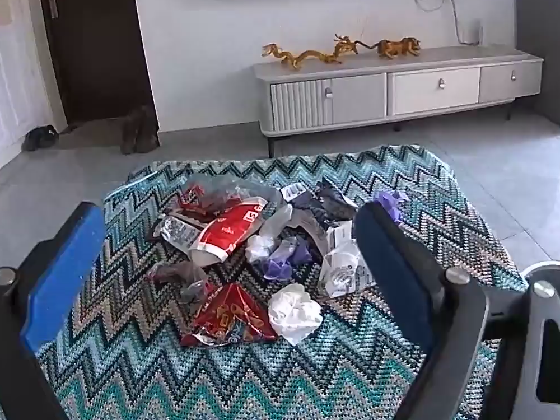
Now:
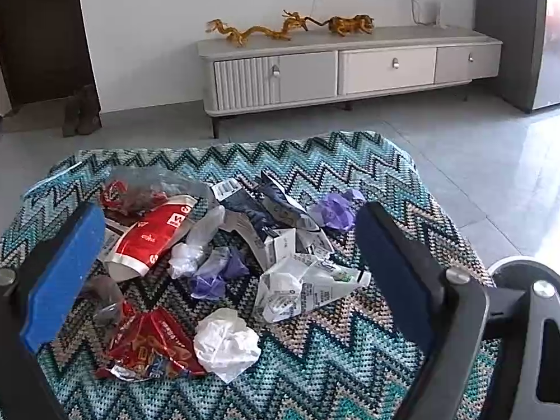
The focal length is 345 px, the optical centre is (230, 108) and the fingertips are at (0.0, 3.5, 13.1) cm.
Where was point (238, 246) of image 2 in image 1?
[303, 237]
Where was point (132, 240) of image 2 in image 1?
[213, 232]
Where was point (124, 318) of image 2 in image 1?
[209, 293]
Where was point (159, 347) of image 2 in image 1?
[240, 313]
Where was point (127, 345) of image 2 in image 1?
[212, 313]
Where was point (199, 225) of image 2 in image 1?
[270, 221]
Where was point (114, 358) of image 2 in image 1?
[199, 325]
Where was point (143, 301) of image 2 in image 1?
[221, 283]
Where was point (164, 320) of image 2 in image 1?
[241, 296]
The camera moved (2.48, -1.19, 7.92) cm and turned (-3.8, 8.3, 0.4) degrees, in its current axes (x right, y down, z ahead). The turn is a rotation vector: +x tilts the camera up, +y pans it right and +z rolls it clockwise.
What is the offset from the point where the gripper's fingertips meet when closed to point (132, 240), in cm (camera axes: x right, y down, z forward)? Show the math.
In image 1: (213, 232)
Lens distortion: too large to triangulate
Estimated depth ≈ 33.9 cm
Right of the camera ≈ -10.5 cm
Down from the camera ≈ 14.1 cm
Offset = (right, down, depth) - fingertips = (-10.5, 14.1, 33.9) - (0.0, 3.5, 13.1) = (-10.5, 10.6, 20.8) cm
Would closing now pinch that exact spot? no
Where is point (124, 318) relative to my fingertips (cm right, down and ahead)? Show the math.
In image 1: (209, 293)
Lens distortion: too large to triangulate
Estimated depth ≈ 23.0 cm
Right of the camera ≈ -8.5 cm
Down from the camera ≈ 16.8 cm
Offset = (right, down, depth) - fingertips = (-8.5, 16.8, 23.0) - (0.0, 3.5, 13.1) = (-8.5, 13.3, 9.9) cm
Would closing now pinch that exact spot? no
